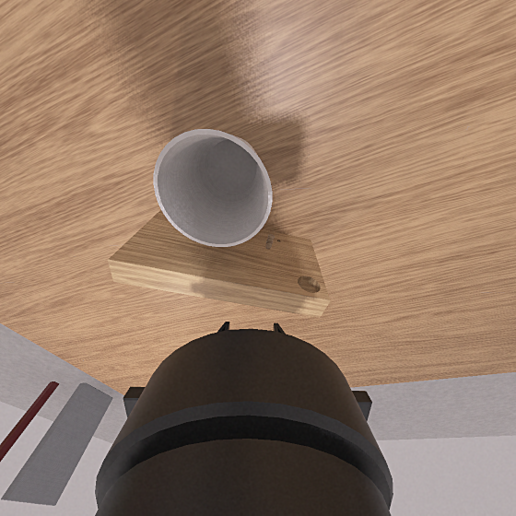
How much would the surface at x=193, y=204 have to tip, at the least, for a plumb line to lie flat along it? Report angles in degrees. around 8°
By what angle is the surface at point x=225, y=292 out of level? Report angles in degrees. around 0°
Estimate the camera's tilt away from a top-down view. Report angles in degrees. around 36°
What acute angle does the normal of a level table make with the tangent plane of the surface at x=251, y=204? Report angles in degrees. around 8°
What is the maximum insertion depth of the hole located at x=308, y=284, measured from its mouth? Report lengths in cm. around 1 cm
